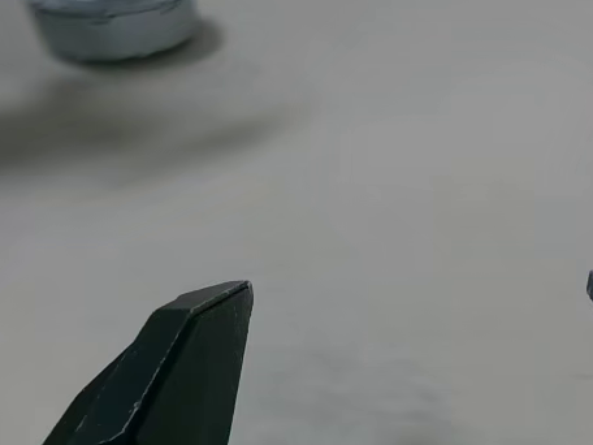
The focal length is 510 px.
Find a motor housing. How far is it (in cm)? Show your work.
Position in the image: (109, 7)
Edge pixels: (28, 12), (196, 3)
Size in the image = sqrt((196 - 28)^2 + (12 - 3)^2) = 168 px
Physical size ≈ 8.8 cm
Depth = focal length * physical size / size in the image = 510 * 8.8 / 168 = 26.7 cm
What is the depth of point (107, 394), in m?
0.062
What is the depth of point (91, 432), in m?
0.057
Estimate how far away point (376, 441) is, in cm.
13.9
